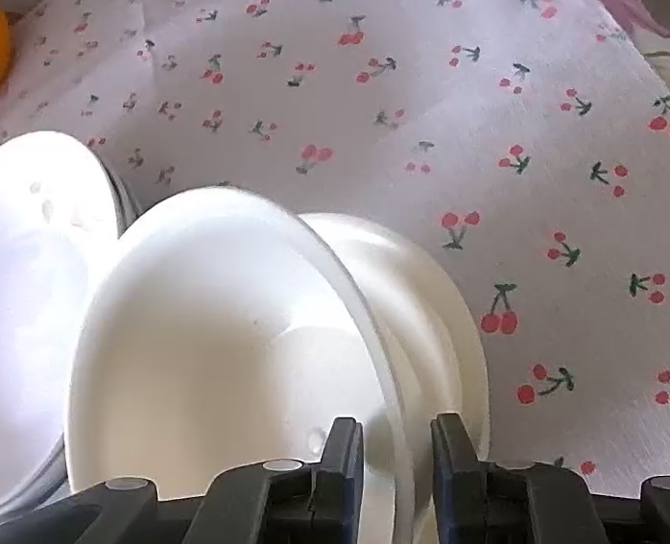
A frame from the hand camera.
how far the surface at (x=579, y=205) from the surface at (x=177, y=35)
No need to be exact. 25cm
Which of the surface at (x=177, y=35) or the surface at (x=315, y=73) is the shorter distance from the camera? the surface at (x=315, y=73)
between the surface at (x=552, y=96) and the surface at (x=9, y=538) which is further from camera the surface at (x=552, y=96)
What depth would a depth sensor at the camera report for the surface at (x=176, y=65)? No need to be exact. 36cm
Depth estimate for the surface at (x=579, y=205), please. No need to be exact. 23cm
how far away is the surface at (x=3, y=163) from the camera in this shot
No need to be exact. 33cm
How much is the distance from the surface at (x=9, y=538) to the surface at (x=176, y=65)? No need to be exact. 32cm
